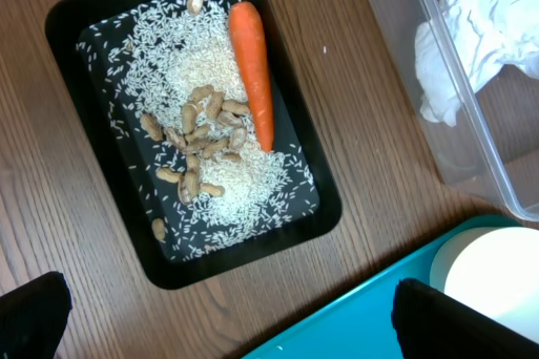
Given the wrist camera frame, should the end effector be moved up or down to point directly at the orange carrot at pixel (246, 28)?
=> up
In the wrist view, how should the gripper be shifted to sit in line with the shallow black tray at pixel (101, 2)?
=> 11.7 centimetres to the left, then 7.4 centimetres up
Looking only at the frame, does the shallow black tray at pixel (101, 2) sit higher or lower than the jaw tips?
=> higher
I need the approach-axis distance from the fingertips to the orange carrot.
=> 24.8 centimetres
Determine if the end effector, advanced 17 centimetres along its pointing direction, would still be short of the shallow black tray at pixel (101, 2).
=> yes
